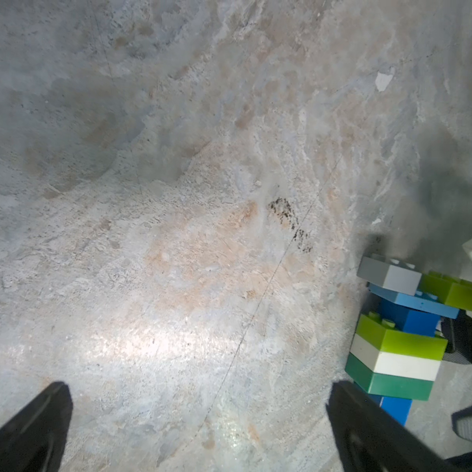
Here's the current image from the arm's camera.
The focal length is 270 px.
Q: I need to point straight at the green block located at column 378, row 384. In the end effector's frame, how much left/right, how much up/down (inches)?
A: right: 6.3 in and down: 5.0 in
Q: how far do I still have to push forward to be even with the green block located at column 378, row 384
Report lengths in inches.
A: approx. 3.7 in
